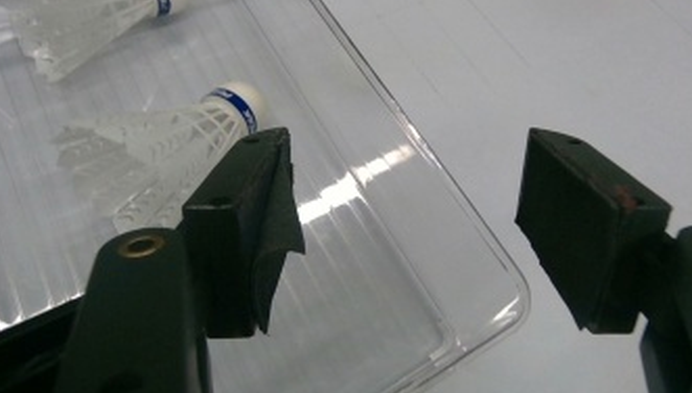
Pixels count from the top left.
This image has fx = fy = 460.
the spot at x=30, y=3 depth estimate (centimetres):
18.7
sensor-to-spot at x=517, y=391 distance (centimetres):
18.1
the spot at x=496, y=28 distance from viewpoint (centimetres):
26.8
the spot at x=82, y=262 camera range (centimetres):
19.7
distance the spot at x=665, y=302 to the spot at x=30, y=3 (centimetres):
23.0
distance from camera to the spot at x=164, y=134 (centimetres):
16.2
